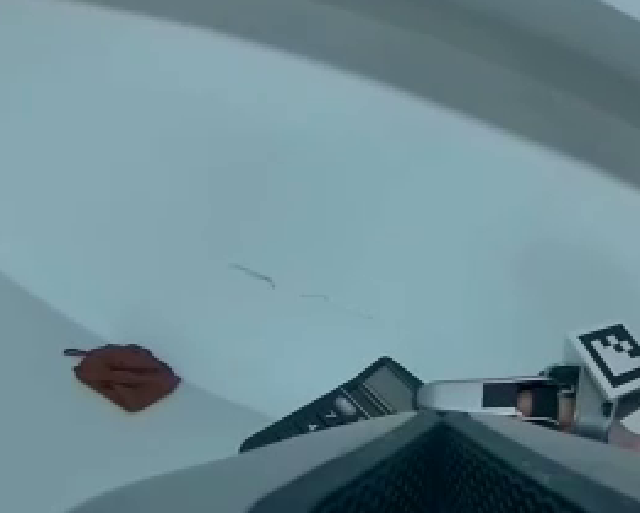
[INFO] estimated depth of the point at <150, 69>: 66.1 centimetres
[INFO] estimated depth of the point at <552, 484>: 5.9 centimetres
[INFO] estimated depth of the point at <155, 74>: 66.1 centimetres
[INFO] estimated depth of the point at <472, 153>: 53.9 centimetres
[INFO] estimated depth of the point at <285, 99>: 60.4 centimetres
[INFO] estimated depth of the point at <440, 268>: 59.7 centimetres
